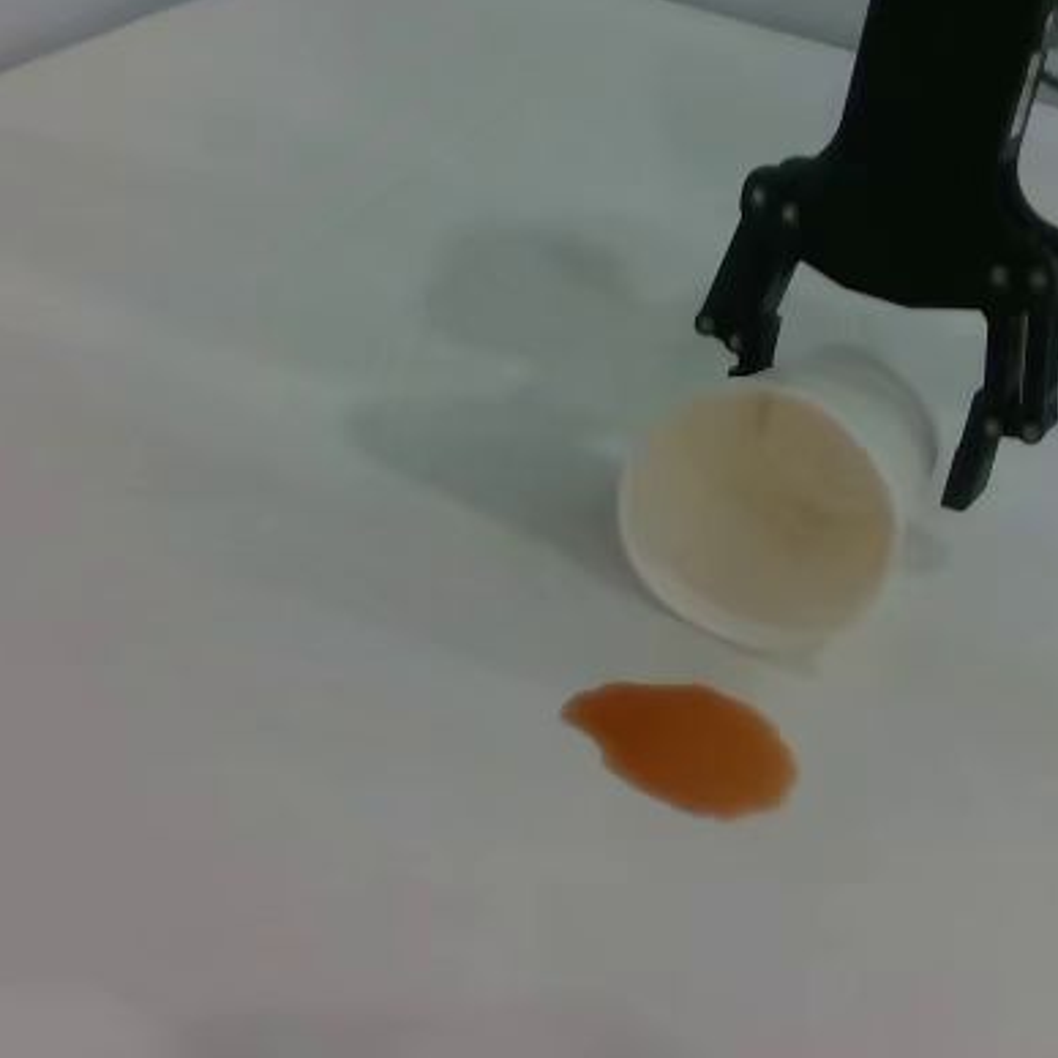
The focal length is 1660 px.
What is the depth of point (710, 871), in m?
0.35
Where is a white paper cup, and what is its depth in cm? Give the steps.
Pixel: (773, 497)
Endpoints: (658, 596), (917, 401)
Size in the image = √((917 − 658)² + (596 − 401)²) = 324 px
Real size ≈ 8.7 cm
Depth = focal length × real size / size in the image = 1660 × 8.7 / 324 = 44.6 cm
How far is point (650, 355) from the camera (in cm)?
54.9
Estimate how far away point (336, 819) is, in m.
0.34
